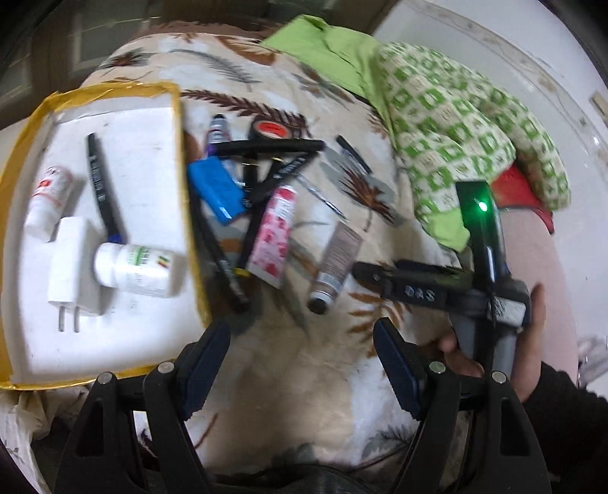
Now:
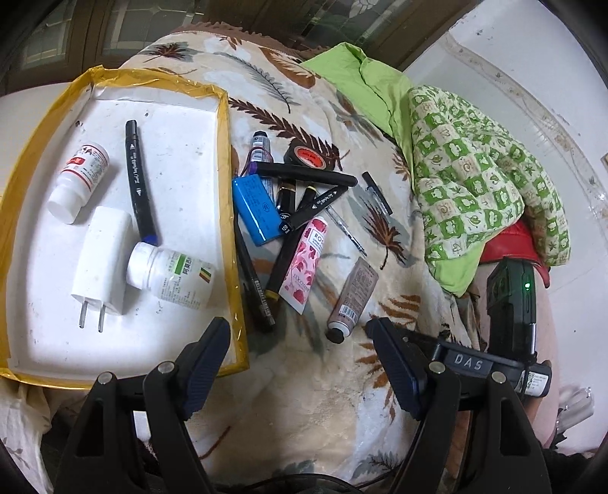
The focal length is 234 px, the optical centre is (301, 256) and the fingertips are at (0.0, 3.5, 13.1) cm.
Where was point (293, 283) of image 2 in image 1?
[263, 257]
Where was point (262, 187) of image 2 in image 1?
[221, 166]
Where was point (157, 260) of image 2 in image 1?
[119, 257]
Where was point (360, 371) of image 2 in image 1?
[352, 342]
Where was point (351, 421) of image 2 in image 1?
[345, 397]
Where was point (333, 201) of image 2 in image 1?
[302, 168]
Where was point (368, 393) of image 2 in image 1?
[361, 365]
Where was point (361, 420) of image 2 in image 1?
[357, 394]
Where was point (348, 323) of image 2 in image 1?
[330, 292]
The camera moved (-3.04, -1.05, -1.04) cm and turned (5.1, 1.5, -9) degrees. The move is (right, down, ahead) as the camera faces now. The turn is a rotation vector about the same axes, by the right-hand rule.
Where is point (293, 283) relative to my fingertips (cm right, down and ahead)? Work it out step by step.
In image 1: (263, 257)
Lens distortion: small
Corrected for the turn = (263, 257) rotated by (-5.1, -1.5, 9) degrees = (255, 271)
Shift in x = 255 − 293 = -38 px
Pixels from centre = 255 − 301 = -46 px
Depth = (focal length × move right − pixels from centre × move ahead) ÷ shift = (234 × (-3.04) − (-46) × (-1.04)) ÷ (-38) = (-711.36 − 47.84) ÷ (-38) = -759.2 ÷ (-38) = 20.0 cm
Right of the camera = (x − centre x) × depth ÷ focal length = (293 − 301) × 20.0 ÷ 234 = -0.7 cm
Down from the camera = (y − centre y) × depth ÷ focal length = (283 − 256) × 20.0 ÷ 234 = 2.3 cm
Offset = (right, down, depth) − fingertips = (-0.7, 2.3, 20.0) − (0.0, 3.5, 13.1) = (-0.7, -1.2, 6.9) cm
Would closing now pinch that exact spot? no
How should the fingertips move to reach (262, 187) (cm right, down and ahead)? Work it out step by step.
In image 1: (221, 166)
Lens distortion: too large to triangulate
Depth ≈ 21.7 cm
Right of the camera ≈ -3.8 cm
Down from the camera ≈ -6.7 cm
Offset = (right, down, depth) − fingertips = (-3.8, -6.7, 21.7) − (0.0, 3.5, 13.1) = (-3.8, -10.2, 8.6) cm
Would closing now pinch that exact spot? no
